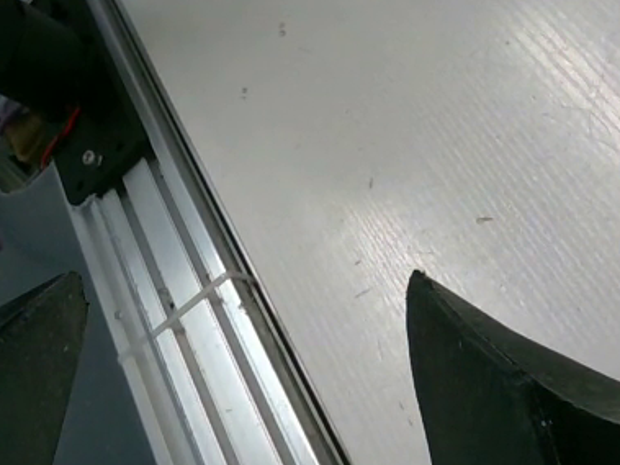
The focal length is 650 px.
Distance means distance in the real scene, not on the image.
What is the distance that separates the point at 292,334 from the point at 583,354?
13.2cm

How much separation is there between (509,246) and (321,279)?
91 millimetres

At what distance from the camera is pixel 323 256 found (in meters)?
0.321

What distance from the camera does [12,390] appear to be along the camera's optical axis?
0.344ft

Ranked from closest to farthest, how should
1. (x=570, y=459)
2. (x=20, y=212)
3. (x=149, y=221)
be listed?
(x=570, y=459), (x=149, y=221), (x=20, y=212)

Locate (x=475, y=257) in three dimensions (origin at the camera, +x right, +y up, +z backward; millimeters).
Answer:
(71, -11, -283)

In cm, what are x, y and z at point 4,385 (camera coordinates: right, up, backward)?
(-4.9, -2.5, -10.1)

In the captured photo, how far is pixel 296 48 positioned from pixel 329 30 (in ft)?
0.070

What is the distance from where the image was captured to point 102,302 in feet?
1.281

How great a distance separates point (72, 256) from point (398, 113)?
23.4 centimetres

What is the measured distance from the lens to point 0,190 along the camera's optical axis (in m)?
0.472

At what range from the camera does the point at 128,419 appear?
36.1 cm

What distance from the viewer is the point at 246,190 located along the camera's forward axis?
355 mm

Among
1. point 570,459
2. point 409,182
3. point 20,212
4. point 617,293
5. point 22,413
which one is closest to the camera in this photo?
point 570,459

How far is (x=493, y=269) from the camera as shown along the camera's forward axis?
0.278 meters

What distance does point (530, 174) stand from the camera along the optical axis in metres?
0.278

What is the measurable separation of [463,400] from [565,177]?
189 millimetres

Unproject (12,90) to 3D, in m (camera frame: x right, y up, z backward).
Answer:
(-0.191, 0.091, -0.397)

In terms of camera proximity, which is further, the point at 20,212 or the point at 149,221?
the point at 20,212

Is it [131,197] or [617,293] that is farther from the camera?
[131,197]

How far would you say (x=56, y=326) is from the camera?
12.6 centimetres

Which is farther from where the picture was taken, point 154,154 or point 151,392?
point 154,154

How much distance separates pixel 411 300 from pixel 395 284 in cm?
15.5
